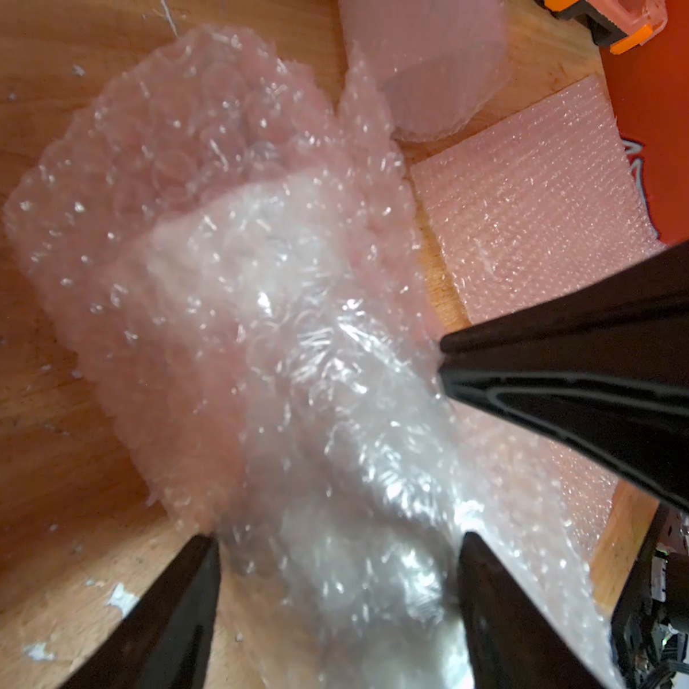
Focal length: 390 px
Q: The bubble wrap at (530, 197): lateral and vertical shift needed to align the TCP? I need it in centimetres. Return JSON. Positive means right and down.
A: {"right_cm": 15.6, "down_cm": -4.1}
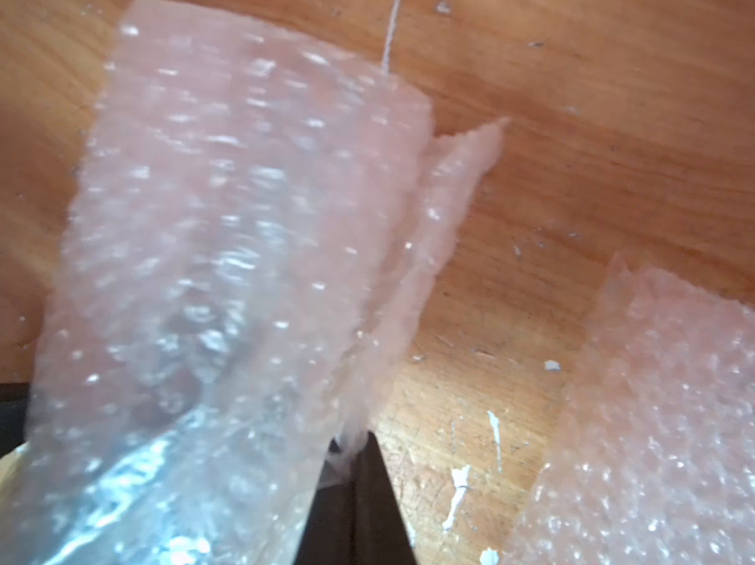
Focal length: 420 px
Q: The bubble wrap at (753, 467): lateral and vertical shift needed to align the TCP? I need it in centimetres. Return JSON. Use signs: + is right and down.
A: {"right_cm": 12.2, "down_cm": 3.3}
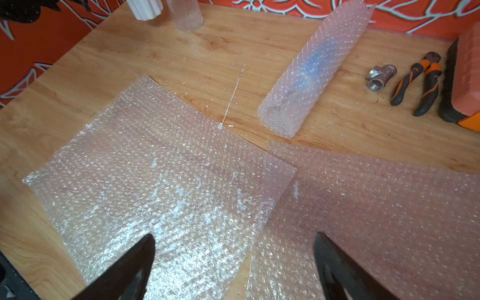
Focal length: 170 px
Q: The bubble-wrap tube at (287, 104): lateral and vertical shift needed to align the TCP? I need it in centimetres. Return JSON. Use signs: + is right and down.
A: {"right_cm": 8.0, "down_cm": -2.5}
